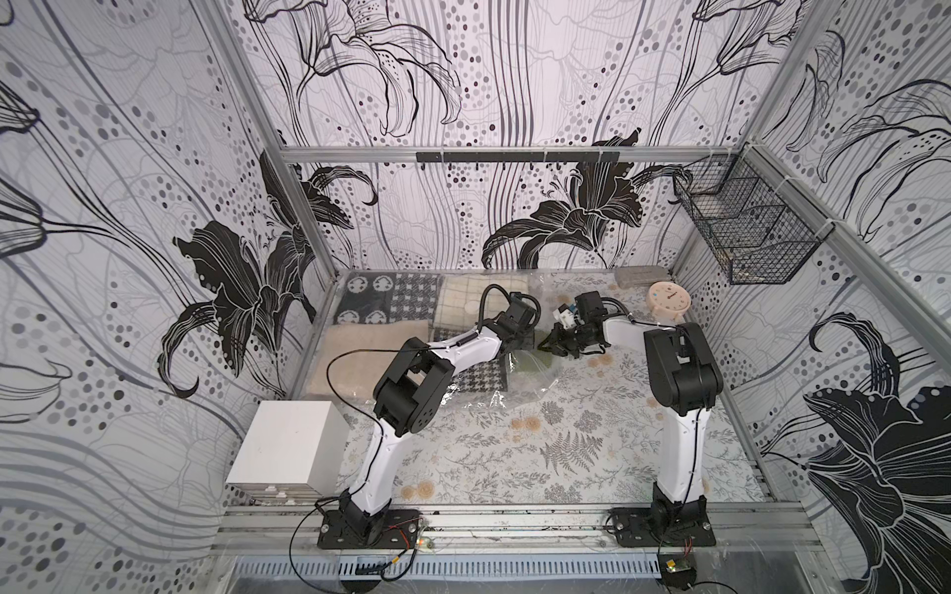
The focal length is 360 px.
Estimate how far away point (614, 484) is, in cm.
80.9
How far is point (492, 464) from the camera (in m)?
0.841
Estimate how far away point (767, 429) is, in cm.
87.4
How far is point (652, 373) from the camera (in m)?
0.610
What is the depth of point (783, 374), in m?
0.830
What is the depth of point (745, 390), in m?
0.950
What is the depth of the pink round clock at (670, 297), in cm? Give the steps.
Endpoints: (649, 297), (691, 297)
Actual size ≈ 12.8 cm
Size in the image = 691 - 649 = 42 px
Distance from the camera = focal length × actual size / size in the image = 360 × 12.8 / 42 = 109.7 cm
